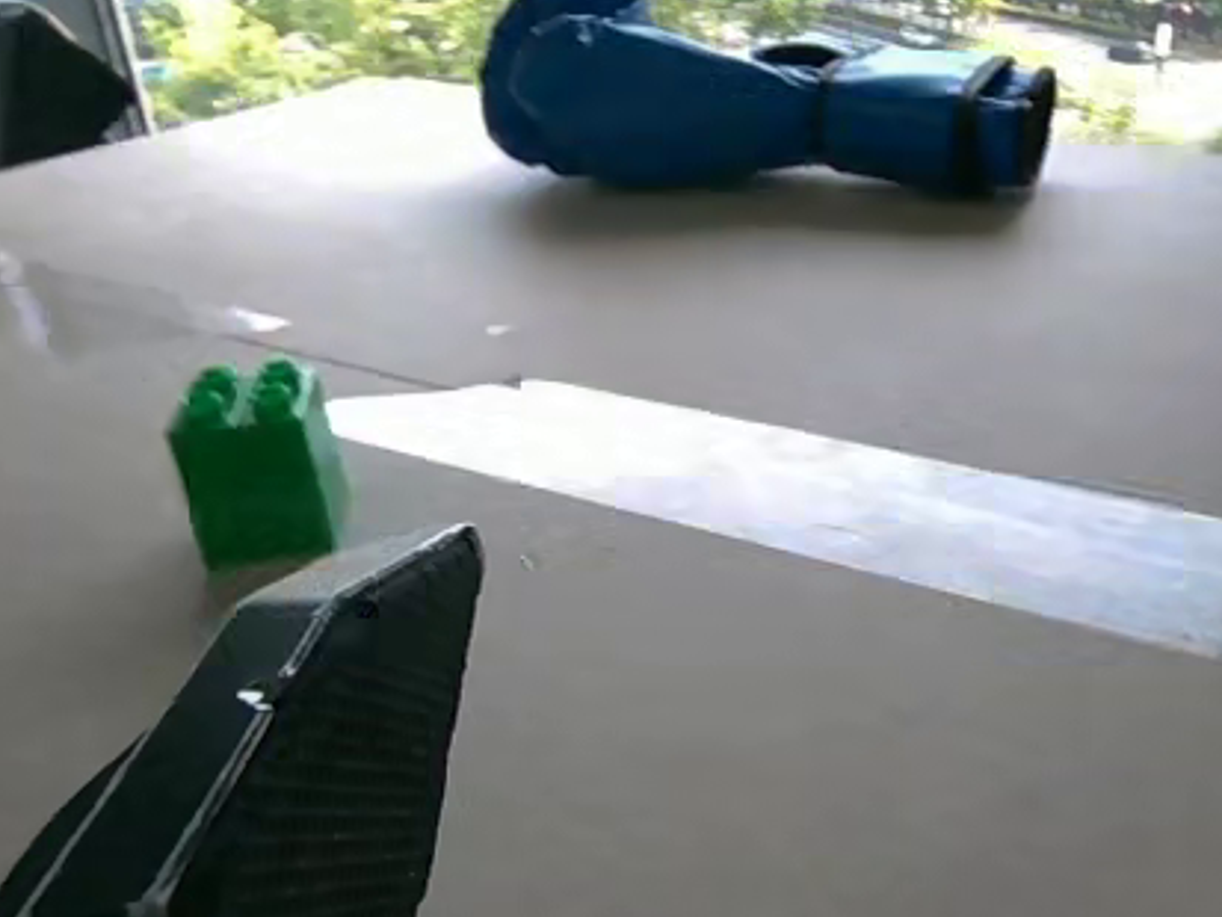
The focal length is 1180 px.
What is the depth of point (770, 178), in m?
0.59
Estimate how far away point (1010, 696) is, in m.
0.23
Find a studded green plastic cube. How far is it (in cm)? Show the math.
Location: (255, 451)
Endpoints: (232, 371), (284, 556)
Span in pixels = sqrt((284 - 232)^2 + (556 - 371)^2) = 192 px
Physical span: about 4.9 cm
Distance = focal length * physical span / span in pixels = 1180 * 4.9 / 192 = 30.1 cm
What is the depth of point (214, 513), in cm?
28.1
